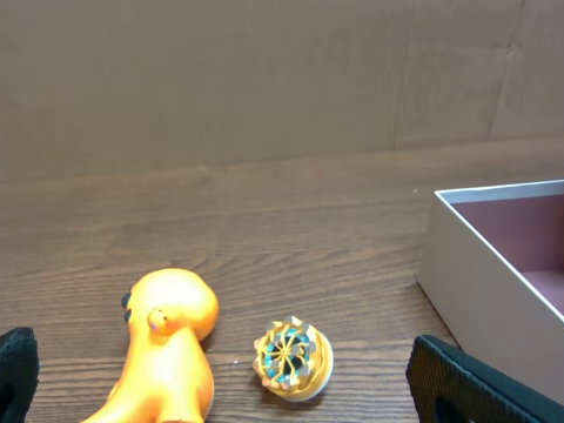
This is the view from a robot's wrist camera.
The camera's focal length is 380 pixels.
Is the gripper's left side, from the camera's view, the side facing the small round gold toy seen at (293, 363)?
Answer:
No
To stop the small round gold toy seen at (293, 363) from being pushed sideways into the orange dinosaur toy seen at (162, 391), which side of the small round gold toy seen at (293, 363) should a stopper go on, right or left, as the camera sees it?
Answer:
Left
